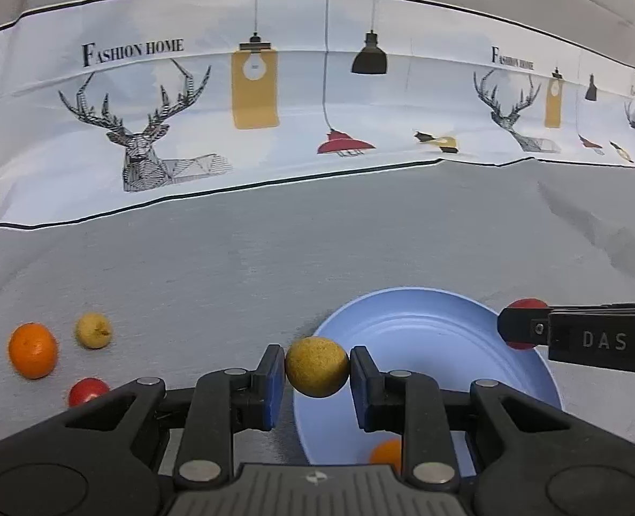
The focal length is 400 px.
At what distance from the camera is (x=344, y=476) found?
0.197 ft

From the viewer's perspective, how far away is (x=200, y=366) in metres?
0.267

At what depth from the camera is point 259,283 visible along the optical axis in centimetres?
32.9

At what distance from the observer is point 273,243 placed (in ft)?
1.195

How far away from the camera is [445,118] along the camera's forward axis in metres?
0.610

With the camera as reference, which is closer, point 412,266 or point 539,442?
point 539,442

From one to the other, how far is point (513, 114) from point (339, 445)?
2.256 ft

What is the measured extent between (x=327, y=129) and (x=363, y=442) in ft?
1.358

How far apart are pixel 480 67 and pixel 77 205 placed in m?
0.638

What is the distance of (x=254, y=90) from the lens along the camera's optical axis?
0.489 m

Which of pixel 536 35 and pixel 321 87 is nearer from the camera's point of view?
pixel 321 87

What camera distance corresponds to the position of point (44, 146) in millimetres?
397

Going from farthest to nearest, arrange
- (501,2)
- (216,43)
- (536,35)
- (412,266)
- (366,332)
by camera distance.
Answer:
(536,35), (501,2), (216,43), (412,266), (366,332)

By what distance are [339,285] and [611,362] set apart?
0.247m

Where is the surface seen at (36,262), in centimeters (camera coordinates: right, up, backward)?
(-25.5, -0.3, -29.6)

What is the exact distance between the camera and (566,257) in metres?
0.414

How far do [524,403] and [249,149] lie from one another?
445 mm

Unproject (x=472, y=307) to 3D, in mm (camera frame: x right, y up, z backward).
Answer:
(127, -41, -309)

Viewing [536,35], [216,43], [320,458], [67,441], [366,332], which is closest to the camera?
[67,441]

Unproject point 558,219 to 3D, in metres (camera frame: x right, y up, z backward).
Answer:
(0.322, 0.052, -0.462)

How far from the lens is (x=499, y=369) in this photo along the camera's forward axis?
0.290 m

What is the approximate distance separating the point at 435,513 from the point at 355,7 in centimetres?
57.2
